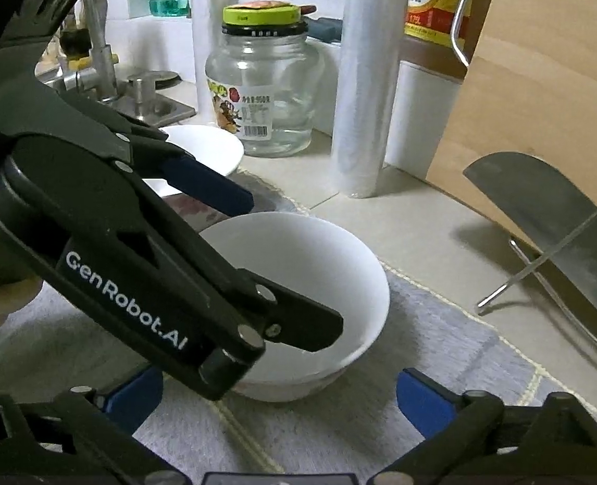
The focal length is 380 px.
<question>Where in the image can you see a grey mat?</question>
<answer>(x=345, y=422)</answer>
<question>Measure how far pixel (x=193, y=259) and the white bowl at (x=323, y=265) are from each other.</question>
<answer>118 millimetres</answer>
